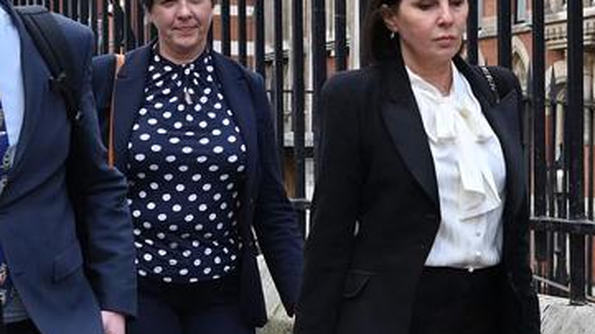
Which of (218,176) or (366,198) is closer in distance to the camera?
(366,198)

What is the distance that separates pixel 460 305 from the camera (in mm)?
3922

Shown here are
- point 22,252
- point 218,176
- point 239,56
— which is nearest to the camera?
point 22,252

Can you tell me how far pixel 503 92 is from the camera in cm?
418

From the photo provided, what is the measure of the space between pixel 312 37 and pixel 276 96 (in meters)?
0.42

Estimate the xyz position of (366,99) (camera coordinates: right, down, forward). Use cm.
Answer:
(17, -17, 399)

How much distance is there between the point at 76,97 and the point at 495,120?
3.42 feet

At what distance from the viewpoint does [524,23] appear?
14.6 meters

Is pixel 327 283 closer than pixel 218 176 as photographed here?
Yes

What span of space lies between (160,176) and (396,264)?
125cm

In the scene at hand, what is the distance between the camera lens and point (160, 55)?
5183mm

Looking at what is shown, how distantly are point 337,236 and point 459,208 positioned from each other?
1.01 ft

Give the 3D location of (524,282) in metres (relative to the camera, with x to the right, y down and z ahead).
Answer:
(0.56, 0.28, 4.00)

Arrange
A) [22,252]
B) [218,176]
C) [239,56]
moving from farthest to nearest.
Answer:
1. [239,56]
2. [218,176]
3. [22,252]

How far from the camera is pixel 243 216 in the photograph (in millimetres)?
5069

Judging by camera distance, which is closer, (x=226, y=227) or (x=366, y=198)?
(x=366, y=198)

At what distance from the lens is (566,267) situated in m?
5.76

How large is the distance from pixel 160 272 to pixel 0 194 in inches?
50.1

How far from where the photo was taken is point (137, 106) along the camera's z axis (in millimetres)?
5061

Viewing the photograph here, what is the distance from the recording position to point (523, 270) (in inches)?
157

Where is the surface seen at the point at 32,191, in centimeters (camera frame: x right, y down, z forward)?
(-62, 6, 377)

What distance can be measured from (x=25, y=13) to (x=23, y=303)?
0.73 meters

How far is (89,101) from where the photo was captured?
4048 millimetres
